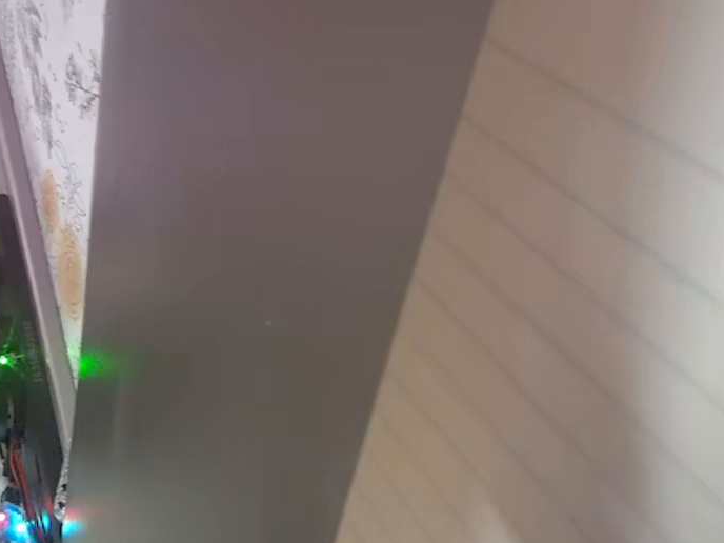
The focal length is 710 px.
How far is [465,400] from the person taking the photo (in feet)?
0.35

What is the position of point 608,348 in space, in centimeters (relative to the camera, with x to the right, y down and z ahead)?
(2.6, 0.9, 9.0)

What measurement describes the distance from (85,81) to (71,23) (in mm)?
29

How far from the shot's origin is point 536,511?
0.10m

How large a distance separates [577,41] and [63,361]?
0.24 m

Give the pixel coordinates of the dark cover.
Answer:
(268, 241)

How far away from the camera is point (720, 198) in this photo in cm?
8.1

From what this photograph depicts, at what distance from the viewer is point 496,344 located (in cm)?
10.3

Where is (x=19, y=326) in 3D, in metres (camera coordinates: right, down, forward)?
(-0.163, 0.024, 0.309)

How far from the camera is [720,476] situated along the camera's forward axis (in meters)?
0.08

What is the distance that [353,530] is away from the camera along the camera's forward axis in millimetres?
132

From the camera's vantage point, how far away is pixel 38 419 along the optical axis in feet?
0.96

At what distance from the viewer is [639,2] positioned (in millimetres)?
85
